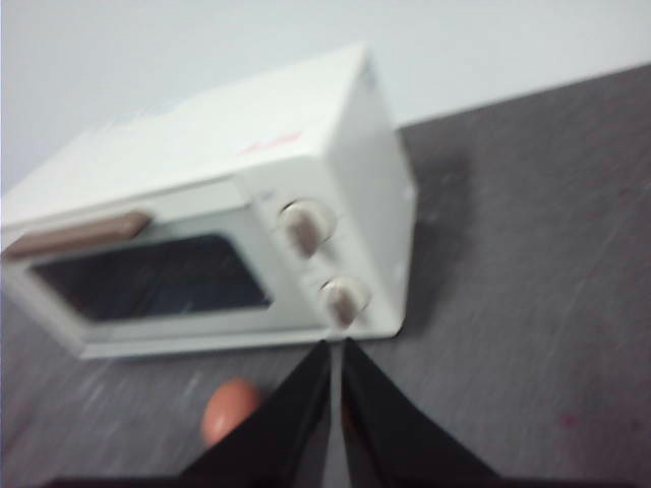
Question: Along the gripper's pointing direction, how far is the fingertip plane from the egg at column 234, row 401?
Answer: around 190 millimetres

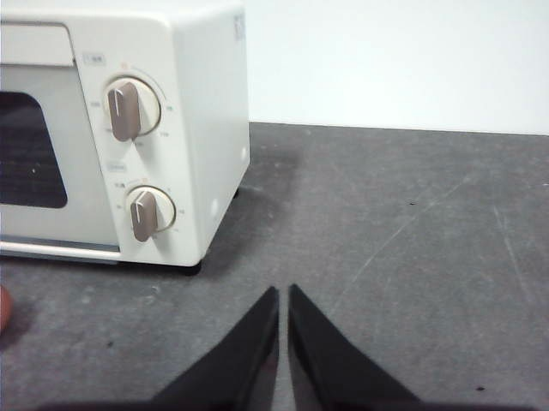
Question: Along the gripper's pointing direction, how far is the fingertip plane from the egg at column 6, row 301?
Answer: around 123 millimetres

